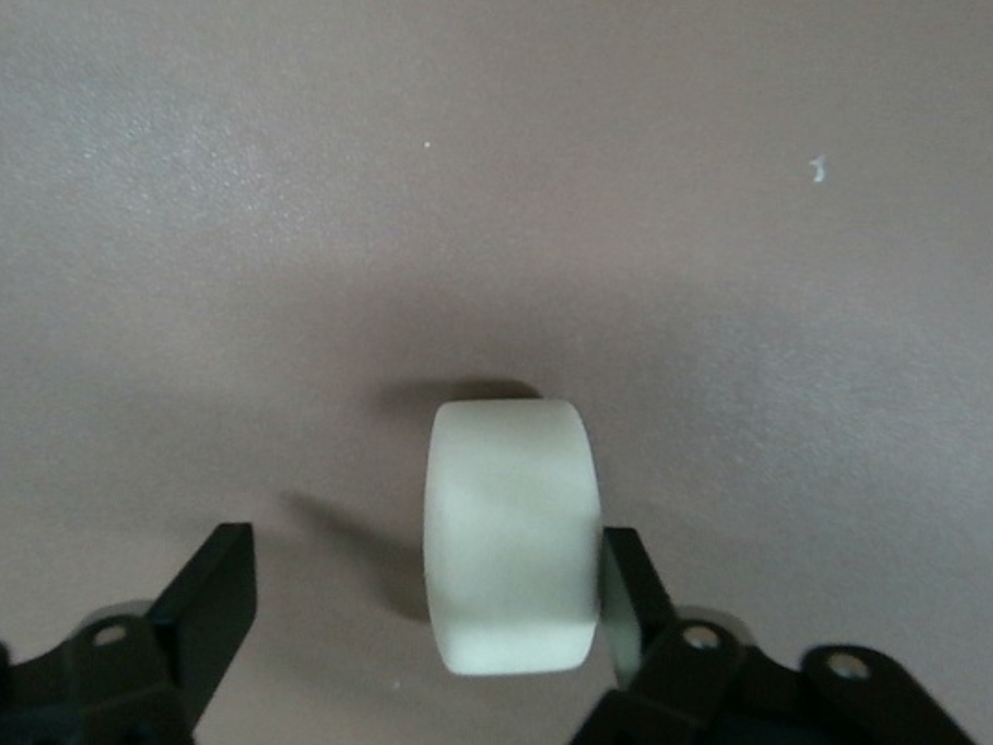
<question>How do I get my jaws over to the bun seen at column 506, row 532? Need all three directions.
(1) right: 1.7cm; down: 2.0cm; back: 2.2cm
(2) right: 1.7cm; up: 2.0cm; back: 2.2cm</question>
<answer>2</answer>
